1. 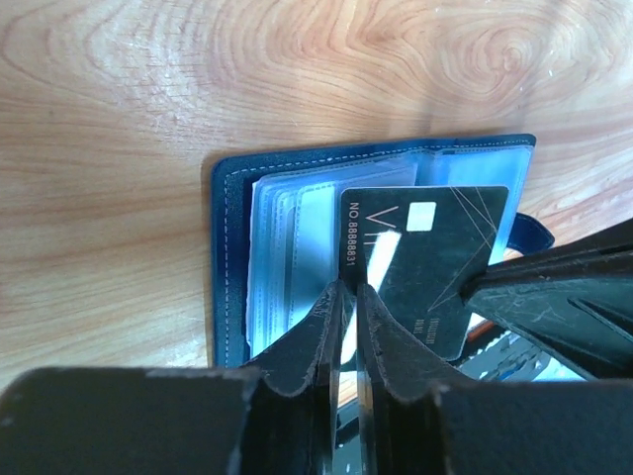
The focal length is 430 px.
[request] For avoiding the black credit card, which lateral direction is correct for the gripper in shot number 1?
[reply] left
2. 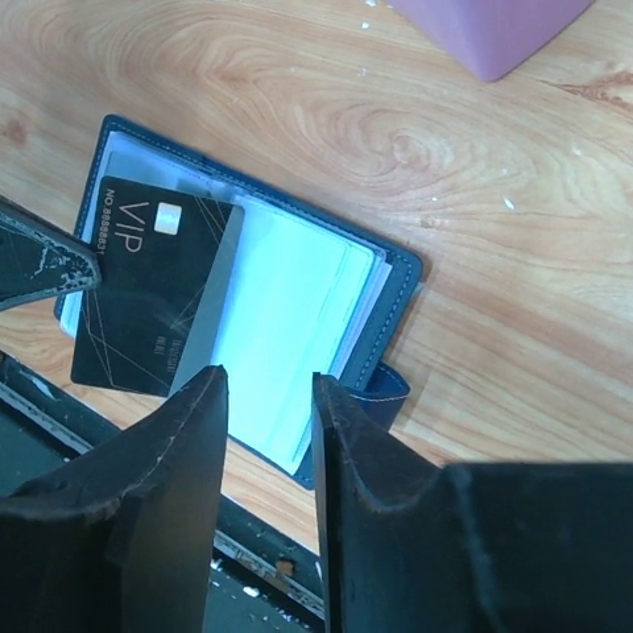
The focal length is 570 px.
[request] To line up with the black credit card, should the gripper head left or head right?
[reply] left
